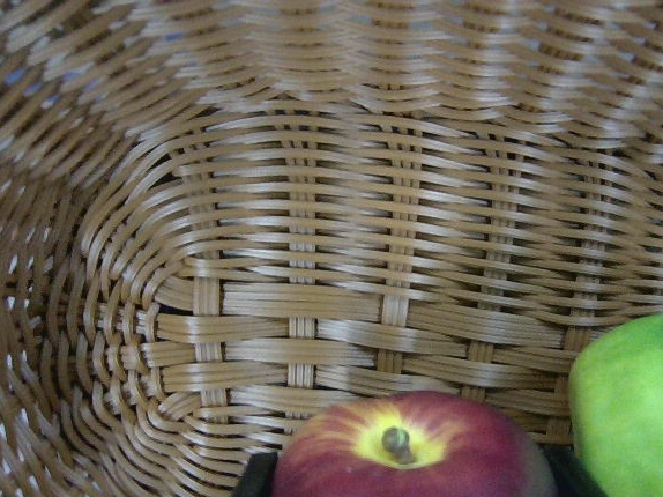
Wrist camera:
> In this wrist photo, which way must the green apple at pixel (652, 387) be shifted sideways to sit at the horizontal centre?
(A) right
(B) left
B
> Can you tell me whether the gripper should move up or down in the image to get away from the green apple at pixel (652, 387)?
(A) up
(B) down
B
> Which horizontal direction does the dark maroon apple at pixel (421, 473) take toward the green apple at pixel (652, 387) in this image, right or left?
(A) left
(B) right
B
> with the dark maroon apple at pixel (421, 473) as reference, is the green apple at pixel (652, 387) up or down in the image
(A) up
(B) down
A
